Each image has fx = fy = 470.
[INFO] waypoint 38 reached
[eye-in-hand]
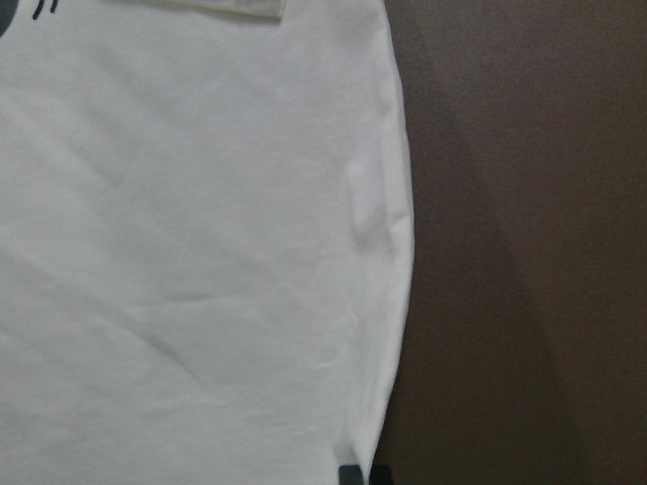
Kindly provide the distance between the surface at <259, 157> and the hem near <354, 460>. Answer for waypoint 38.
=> 139 mm
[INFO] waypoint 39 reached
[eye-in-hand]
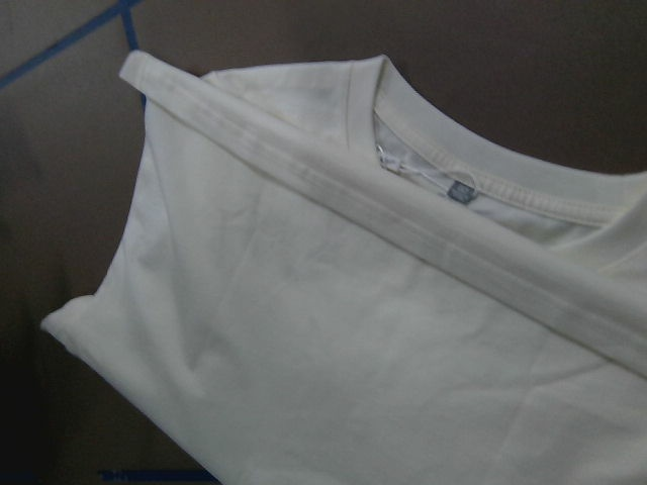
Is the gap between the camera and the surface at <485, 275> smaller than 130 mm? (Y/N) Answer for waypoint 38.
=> N
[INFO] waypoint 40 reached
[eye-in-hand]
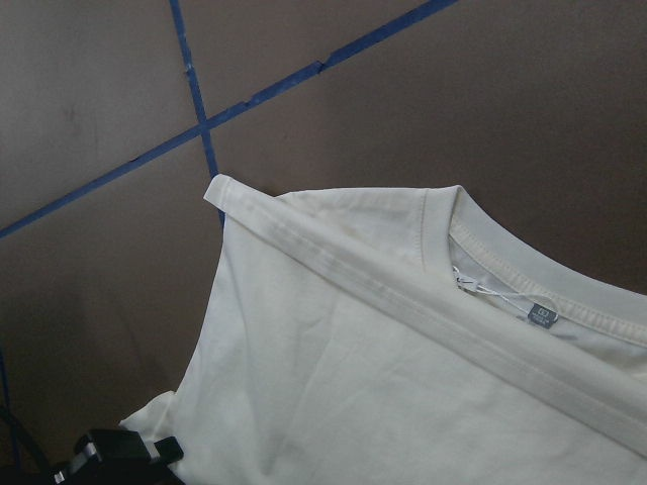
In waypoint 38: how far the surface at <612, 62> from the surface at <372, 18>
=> 103 mm
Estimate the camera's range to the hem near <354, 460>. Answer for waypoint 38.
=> 195 mm
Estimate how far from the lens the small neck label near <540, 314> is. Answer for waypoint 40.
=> 295 mm
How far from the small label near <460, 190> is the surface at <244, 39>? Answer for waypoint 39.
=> 191 mm
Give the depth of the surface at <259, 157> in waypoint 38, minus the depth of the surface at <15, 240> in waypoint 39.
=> -255 mm
